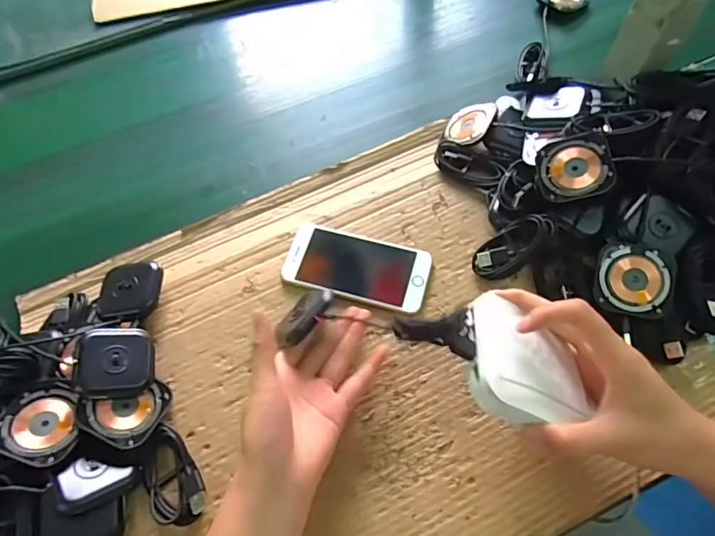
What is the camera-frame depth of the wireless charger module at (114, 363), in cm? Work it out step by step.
Opposite edges: (76, 365), (155, 365)
Actual size parallel to the image plane ≈ 6.6 cm
Size in pixels = 155 - 76 = 79 px
Focal length ≈ 460 px
Depth = focal length × actual size / size in pixels = 460 × 6.6 / 79 = 38.4 cm
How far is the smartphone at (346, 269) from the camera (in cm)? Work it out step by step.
Opposite edges: (287, 252), (427, 287)
Actual size parallel to the image plane ≈ 13.8 cm
Size in pixels = √((427 - 287)² + (287 - 252)²) = 144 px
Depth = focal length × actual size / size in pixels = 460 × 13.8 / 144 = 44.1 cm
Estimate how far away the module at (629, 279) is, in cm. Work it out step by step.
Opposite edges: (595, 281), (672, 280)
Actual size parallel to the image plane ≈ 6.4 cm
Size in pixels = √((672 - 595)² + (281 - 280)²) = 77 px
Depth = focal length × actual size / size in pixels = 460 × 6.4 / 77 = 38.2 cm
